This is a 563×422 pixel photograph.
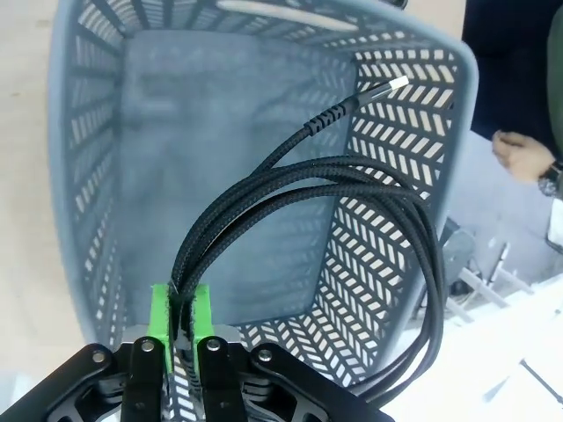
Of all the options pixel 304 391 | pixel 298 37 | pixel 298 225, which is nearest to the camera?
pixel 304 391

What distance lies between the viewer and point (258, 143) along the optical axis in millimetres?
255

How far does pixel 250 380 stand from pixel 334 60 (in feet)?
0.778

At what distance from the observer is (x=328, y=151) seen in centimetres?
27.8

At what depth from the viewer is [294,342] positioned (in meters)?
0.328

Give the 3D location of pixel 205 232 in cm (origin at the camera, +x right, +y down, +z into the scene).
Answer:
(-2.9, 0.5, 12.8)

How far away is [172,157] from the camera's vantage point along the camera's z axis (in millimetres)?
259

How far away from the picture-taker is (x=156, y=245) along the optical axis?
0.950 ft

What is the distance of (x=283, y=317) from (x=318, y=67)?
0.851 feet

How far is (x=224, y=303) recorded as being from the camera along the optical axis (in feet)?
1.041

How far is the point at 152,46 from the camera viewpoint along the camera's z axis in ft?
0.716

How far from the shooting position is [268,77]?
9.24 inches

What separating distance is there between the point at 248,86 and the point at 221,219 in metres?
0.151

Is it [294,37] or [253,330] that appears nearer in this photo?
[294,37]

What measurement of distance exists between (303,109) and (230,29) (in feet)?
0.284

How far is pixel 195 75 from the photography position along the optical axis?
0.232m

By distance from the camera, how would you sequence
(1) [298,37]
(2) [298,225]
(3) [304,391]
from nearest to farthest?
(3) [304,391] < (1) [298,37] < (2) [298,225]

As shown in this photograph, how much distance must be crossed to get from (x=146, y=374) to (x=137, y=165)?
0.219 metres

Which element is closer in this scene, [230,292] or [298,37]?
[298,37]

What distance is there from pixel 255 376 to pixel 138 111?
23.0cm

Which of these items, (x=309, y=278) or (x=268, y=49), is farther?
(x=309, y=278)

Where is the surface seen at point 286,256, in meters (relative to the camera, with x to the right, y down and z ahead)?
(0.010, 0.035, 0.316)

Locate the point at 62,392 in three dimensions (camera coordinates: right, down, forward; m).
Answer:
(-0.062, 0.050, 0.069)
